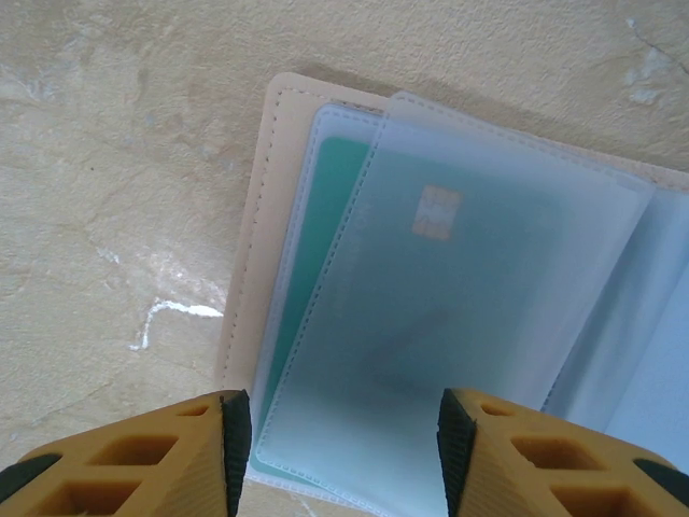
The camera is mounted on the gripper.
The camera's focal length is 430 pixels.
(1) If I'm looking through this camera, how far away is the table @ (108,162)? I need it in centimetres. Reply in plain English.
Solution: The estimated depth of the table @ (108,162) from the camera is 10.9 centimetres.
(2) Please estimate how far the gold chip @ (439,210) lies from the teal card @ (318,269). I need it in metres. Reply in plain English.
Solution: The gold chip @ (439,210) and the teal card @ (318,269) are 0.031 metres apart.
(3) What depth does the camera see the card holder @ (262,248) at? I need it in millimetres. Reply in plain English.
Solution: The z-distance from the camera to the card holder @ (262,248) is 108 millimetres.
